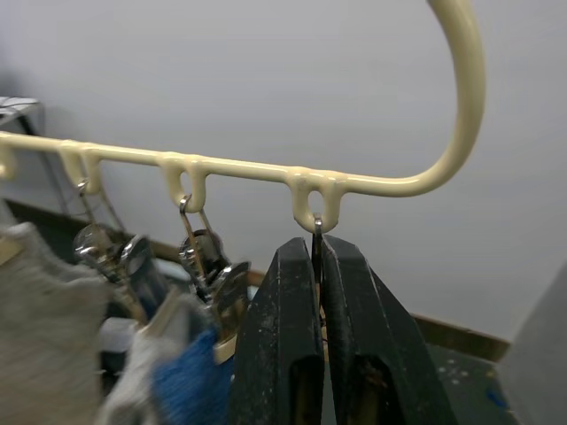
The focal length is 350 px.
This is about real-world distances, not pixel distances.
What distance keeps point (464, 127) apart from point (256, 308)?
0.07 meters

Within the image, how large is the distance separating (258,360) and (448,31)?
0.270 feet

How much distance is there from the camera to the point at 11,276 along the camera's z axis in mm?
163

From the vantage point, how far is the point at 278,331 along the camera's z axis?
0.06m

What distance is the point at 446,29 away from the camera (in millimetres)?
79

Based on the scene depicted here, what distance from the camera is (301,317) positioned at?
6.6 cm

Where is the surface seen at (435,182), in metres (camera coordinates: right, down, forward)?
(0.047, -0.008, 0.106)

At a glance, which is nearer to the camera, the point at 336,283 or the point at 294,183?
the point at 336,283

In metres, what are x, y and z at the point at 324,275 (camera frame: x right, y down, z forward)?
(0.010, 0.016, 0.087)

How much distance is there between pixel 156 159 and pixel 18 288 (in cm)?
10.7

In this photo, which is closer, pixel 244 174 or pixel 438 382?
pixel 438 382

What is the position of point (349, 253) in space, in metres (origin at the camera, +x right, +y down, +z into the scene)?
(0.016, 0.011, 0.085)

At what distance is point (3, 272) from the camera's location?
0.16m

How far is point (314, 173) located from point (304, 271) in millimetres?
41

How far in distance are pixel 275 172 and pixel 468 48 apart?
0.06 meters

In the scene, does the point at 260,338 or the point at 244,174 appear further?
the point at 244,174

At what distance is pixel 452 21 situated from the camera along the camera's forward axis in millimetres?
76

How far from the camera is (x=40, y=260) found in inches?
6.80

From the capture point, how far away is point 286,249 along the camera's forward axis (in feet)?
0.29

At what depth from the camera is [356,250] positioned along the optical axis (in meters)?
0.09
